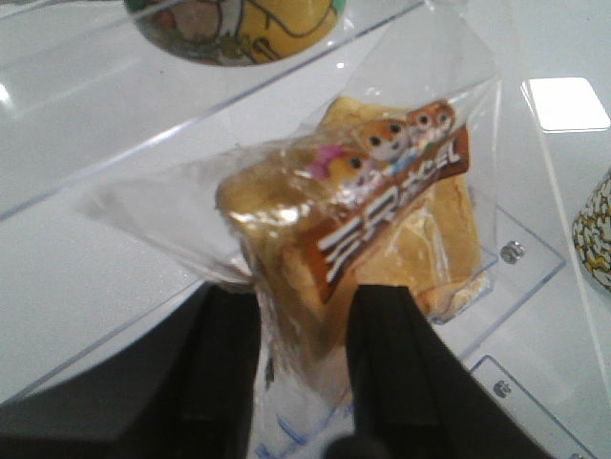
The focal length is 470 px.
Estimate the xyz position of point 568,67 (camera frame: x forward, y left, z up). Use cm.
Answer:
(42.8, -23.7, 12.7)

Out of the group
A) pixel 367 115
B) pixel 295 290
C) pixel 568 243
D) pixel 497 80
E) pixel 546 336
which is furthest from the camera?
pixel 497 80

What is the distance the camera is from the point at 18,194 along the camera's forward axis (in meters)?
0.34

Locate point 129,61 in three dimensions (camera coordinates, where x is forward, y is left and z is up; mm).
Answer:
(432, 162, 134)

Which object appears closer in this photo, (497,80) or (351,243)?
(351,243)

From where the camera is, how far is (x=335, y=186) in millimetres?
111

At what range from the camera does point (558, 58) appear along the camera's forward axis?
43.5 centimetres

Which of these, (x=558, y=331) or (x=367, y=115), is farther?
(x=558, y=331)

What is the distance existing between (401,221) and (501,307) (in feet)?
0.64

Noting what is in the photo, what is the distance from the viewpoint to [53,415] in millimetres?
64

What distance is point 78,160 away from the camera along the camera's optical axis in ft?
1.19

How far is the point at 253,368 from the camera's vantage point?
0.10 metres

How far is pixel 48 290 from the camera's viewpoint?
29.6 centimetres

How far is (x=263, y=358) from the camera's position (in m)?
0.13

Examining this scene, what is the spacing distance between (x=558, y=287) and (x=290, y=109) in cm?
23.9

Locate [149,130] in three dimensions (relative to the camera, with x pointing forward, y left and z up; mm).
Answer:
(382, 128, 63)

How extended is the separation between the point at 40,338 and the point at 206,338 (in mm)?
235

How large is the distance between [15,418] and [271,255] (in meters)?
0.06

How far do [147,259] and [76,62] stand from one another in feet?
0.76

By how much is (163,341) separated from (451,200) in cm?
9.8

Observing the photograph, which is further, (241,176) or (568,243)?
(568,243)

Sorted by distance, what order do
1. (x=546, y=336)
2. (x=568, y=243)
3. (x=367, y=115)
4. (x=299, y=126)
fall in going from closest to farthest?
1. (x=367, y=115)
2. (x=546, y=336)
3. (x=568, y=243)
4. (x=299, y=126)

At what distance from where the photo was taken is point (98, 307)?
0.947 ft
